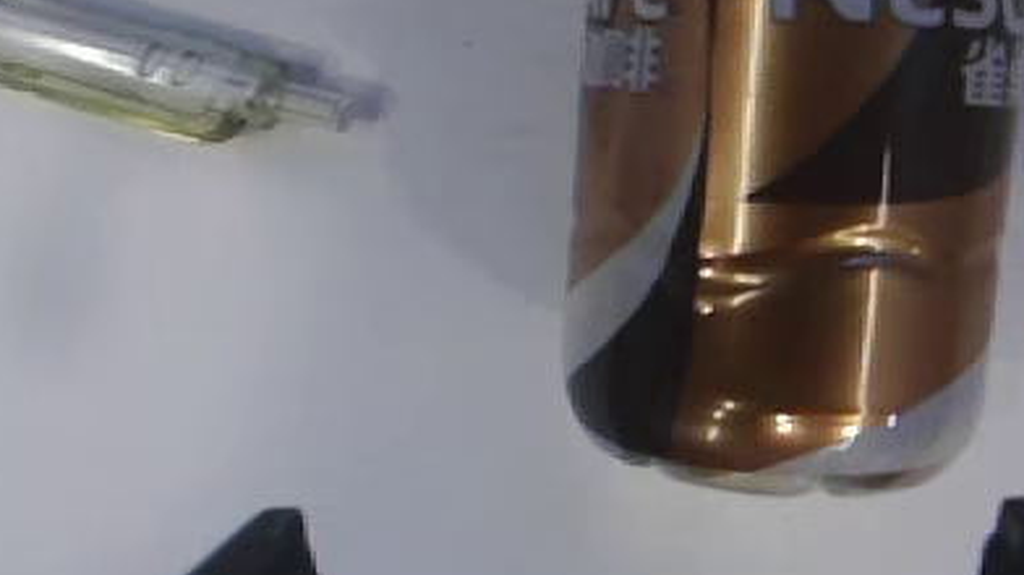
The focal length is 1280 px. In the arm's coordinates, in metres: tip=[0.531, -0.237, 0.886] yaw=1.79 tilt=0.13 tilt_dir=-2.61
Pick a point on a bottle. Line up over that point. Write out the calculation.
Bottle: at (803, 71)
Where the gripper would land: (649, 390)
Offset right in the picture ≈ 0.018 m
Offset up in the picture ≈ 0.038 m
Picture right, in the arm's axes = (cos(yaw), sin(yaw)) = (cos(1.79), sin(1.79)) = (-0.217, 0.976)
Picture up, in the arm's axes = (-sin(yaw), cos(yaw)) = (-0.976, -0.217)
Move = offset right * picture right + offset up * picture up = 0.018 * (-0.217, 0.976) + 0.038 * (-0.976, -0.217) = (-0.041, 0.009) m
Goal = tip + move = (0.531, -0.237) + (-0.041, 0.009) = (0.490, -0.228) m
Length of the move = sqrt((-0.041)^2 + 0.009^2) = 0.042 m
Lined up before moving (within 0.02 m)? 0.042 >= 0.02, so no
